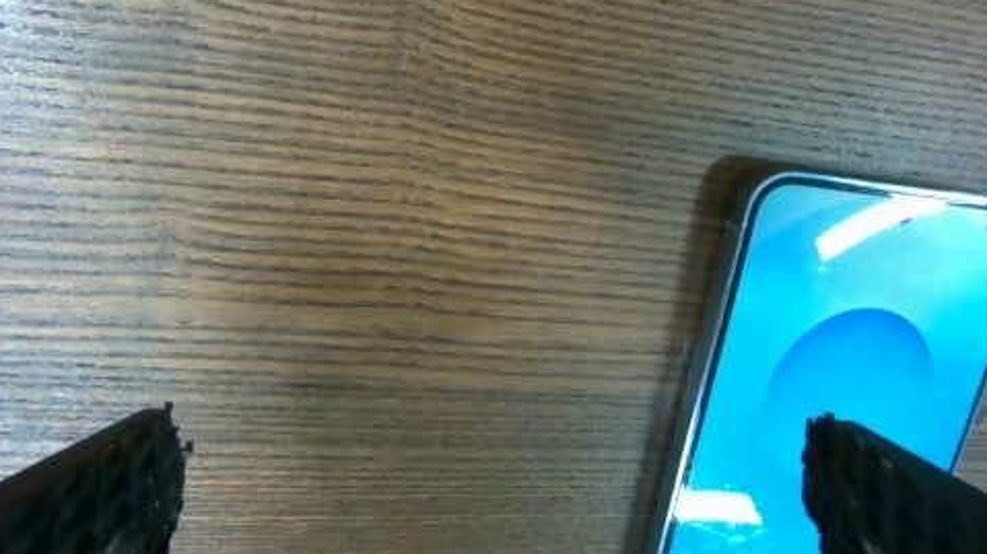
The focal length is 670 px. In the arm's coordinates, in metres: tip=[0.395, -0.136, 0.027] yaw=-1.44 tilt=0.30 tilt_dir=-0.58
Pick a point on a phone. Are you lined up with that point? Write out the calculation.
Phone: at (872, 270)
Where the gripper would land: (464, 341)
Offset right in the picture ≈ 0.084 m
Offset up in the picture ≈ 0.012 m
Picture right, in the arm's axes = (cos(yaw), sin(yaw)) = (cos(-1.44), sin(-1.44)) = (0.130, -0.991)
Picture up, in the arm's axes = (-sin(yaw), cos(yaw)) = (0.991, 0.130)
Move = offset right · picture right + offset up · picture up = 0.084 · (0.130, -0.991) + 0.012 · (0.991, 0.130) = (0.023, -0.082) m
New position = tip + move = (0.395, -0.136) + (0.023, -0.082) = (0.418, -0.218) m
Distance to move = √(0.023² + (-0.082)²) = 0.085 m
Lined up (within 0.02 m)? 0.085 ≥ 0.02, so no
